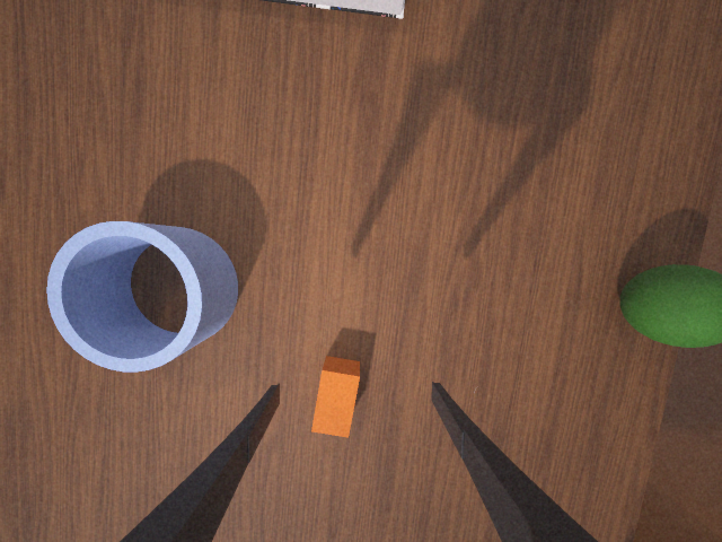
Which object lies further away from the lens, the ball at (676, 305) or the spot at (692, 495)?
the spot at (692, 495)

Of the two, the block at (336, 396) and the spot at (56, 449), which is closest to the camera?
the block at (336, 396)

Need depth of the spot at (243, 150) from the camera.
roughly 7.7 inches

What's the distance from my viewpoint to the spot at (505, 414)?
roughly 8.6 inches

